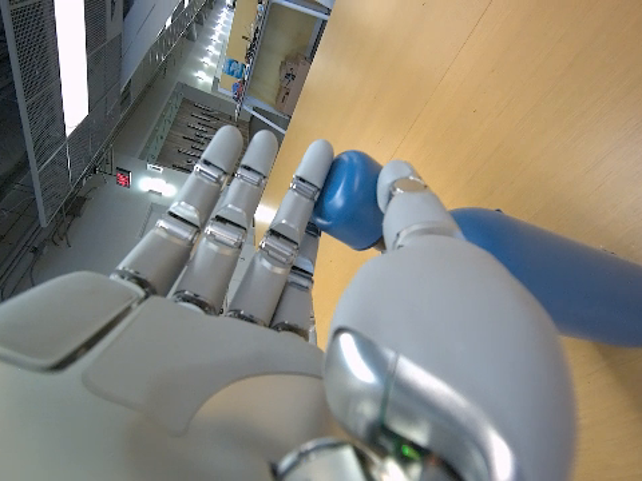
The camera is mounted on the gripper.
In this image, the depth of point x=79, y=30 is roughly 2.5 meters.
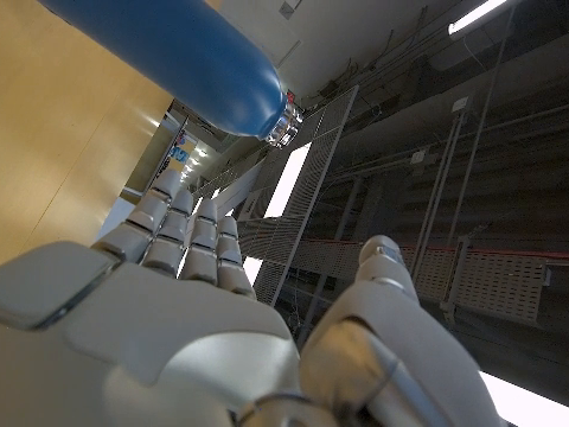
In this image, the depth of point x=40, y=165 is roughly 0.3 meters.
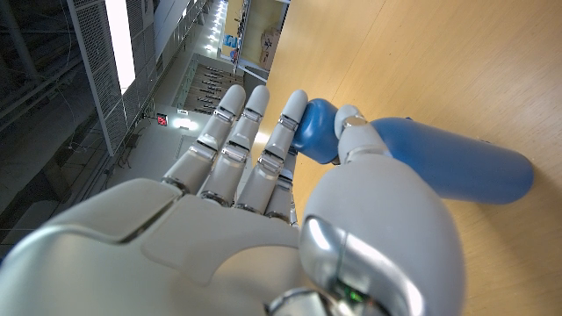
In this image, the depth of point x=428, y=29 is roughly 0.4 meters.
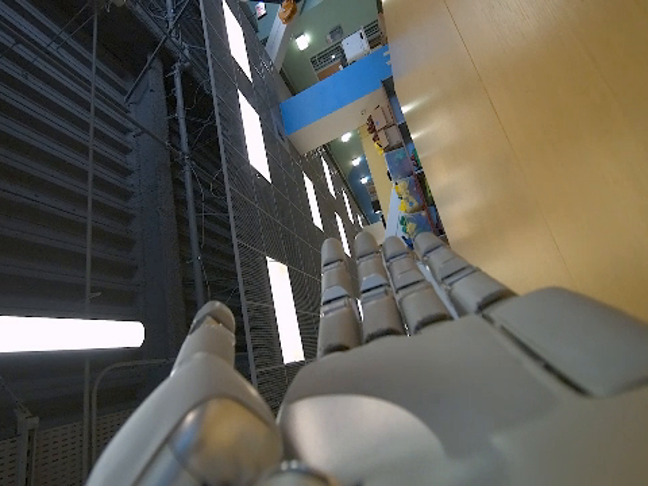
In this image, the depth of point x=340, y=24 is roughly 6.8 meters.
